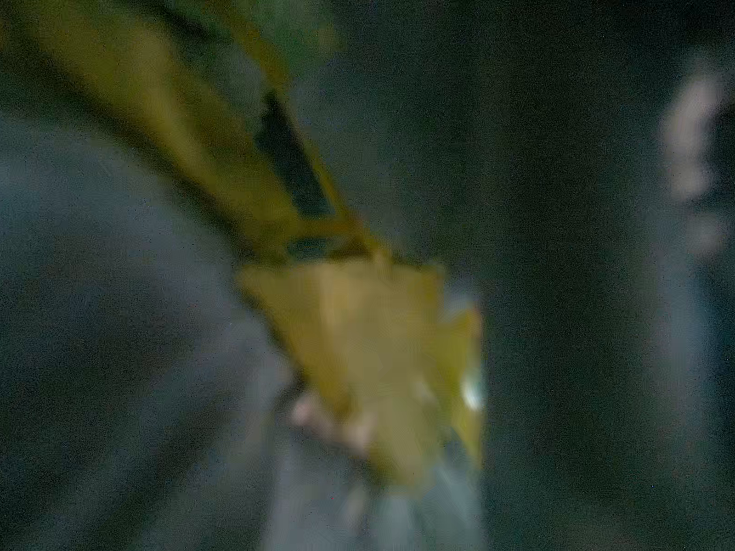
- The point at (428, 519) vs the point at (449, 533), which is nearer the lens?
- The point at (449, 533)
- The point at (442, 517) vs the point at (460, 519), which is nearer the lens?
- The point at (442, 517)
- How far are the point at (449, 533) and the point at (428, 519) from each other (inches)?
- ~4.9 inches
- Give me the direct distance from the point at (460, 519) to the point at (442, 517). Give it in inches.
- ~3.1 inches
